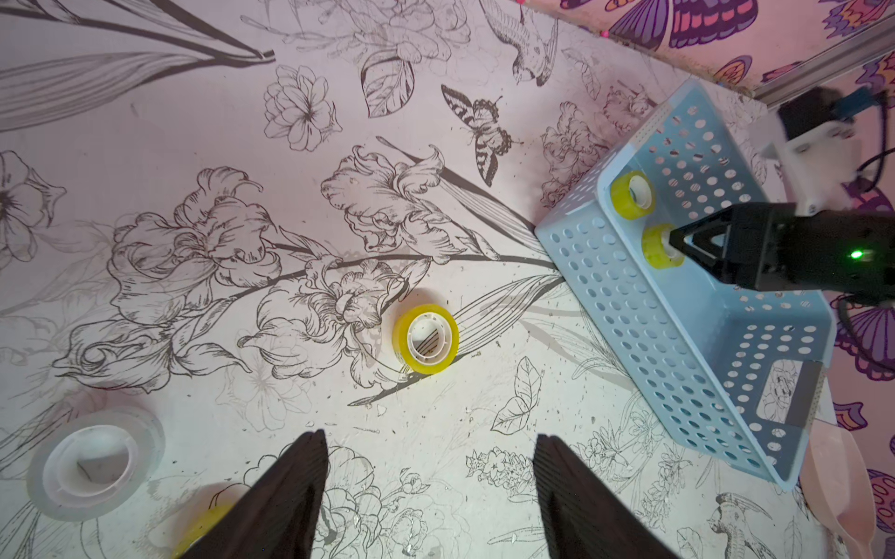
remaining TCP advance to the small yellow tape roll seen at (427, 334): 5.4 inches
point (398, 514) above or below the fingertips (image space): below
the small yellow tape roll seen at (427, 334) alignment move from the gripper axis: left 0.2 inches, down 2.5 inches
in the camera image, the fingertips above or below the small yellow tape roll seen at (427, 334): below
